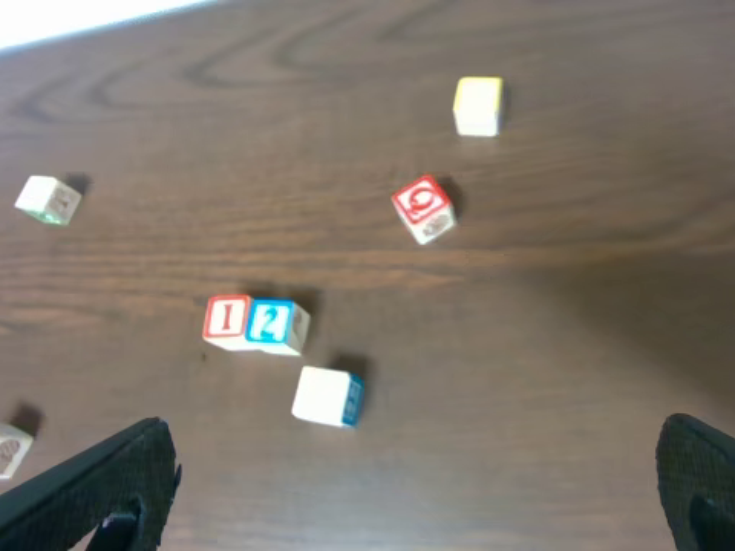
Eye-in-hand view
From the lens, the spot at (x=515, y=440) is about 29 cm away.
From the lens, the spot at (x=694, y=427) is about 8 cm away.
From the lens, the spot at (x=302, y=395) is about 30 cm away.
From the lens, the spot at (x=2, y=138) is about 53 cm away.
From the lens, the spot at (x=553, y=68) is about 38 cm away.
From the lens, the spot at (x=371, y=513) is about 30 cm away.
